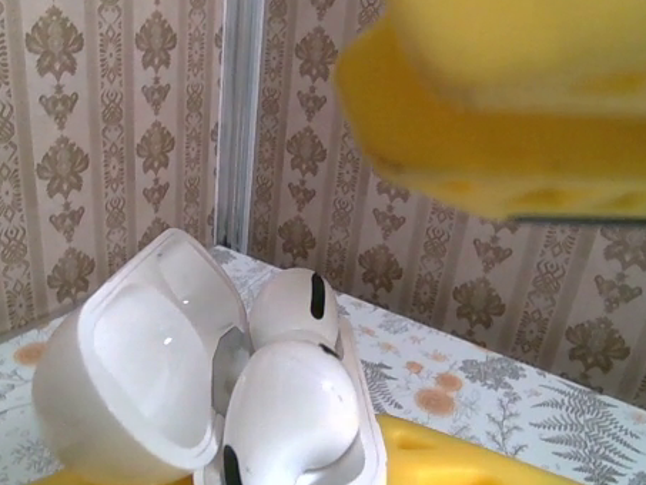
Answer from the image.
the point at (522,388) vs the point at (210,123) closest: the point at (522,388)
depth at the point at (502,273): 0.701m
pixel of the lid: (133,380)
